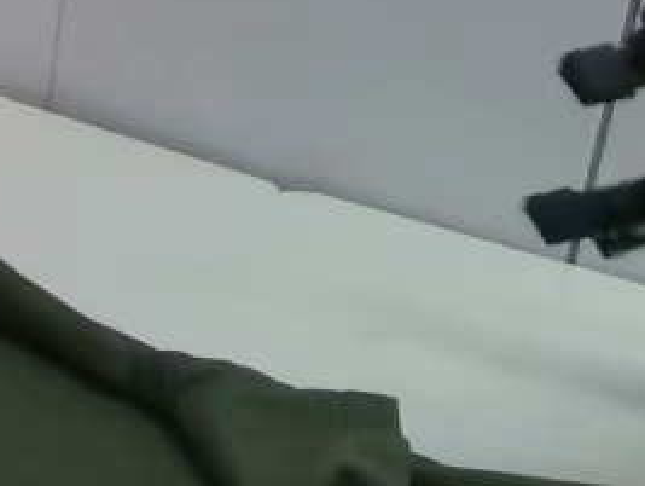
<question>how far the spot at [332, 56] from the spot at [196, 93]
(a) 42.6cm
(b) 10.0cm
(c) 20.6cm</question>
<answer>(b)</answer>
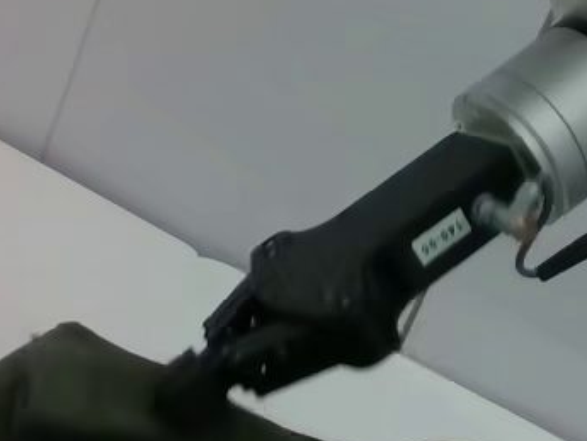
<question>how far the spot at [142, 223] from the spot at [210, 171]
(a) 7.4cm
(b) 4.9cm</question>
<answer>(a)</answer>
